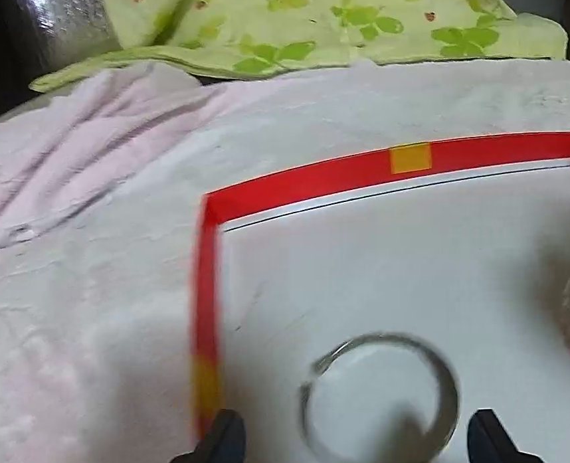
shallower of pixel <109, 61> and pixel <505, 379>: pixel <505, 379>
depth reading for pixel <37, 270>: 29.9 centimeters
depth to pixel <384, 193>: 24.6 centimeters
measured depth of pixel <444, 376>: 14.9 centimeters
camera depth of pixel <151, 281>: 24.2 centimeters
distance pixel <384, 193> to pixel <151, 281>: 15.2 centimeters
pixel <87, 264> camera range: 27.8 centimeters
